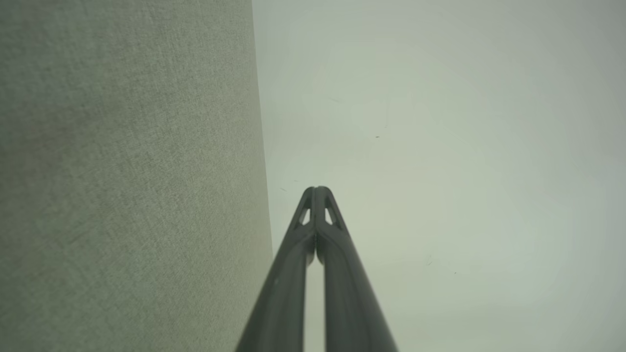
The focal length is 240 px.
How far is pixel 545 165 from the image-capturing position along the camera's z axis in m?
0.532

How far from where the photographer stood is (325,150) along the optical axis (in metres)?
0.597

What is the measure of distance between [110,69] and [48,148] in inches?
1.62

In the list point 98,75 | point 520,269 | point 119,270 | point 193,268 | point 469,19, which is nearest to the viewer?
point 98,75

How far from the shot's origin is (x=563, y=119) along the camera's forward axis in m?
0.481

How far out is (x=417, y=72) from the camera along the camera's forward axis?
0.485 metres

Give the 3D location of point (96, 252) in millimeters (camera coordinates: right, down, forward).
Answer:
(-100, 38, 107)

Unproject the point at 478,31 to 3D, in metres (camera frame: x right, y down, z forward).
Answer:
(0.318, -0.263, 0.435)

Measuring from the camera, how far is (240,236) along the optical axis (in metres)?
0.275

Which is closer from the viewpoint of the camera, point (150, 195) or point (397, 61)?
point (150, 195)

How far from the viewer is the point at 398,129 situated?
0.549 meters

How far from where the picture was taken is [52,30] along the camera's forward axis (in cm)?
7.8

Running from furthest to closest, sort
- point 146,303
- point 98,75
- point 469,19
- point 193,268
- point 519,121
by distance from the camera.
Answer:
1. point 519,121
2. point 469,19
3. point 193,268
4. point 146,303
5. point 98,75

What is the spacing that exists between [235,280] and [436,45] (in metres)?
0.534

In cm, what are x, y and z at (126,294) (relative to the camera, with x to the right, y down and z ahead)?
(-10.0, 6.8, 12.5)

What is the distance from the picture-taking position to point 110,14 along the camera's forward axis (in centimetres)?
9.7

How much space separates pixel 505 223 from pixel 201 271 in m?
0.744

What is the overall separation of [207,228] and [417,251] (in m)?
0.670

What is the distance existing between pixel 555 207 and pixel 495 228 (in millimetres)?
148

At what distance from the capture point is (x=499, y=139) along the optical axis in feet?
1.715

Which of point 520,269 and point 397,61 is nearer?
point 397,61

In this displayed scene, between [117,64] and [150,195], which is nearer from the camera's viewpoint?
[117,64]
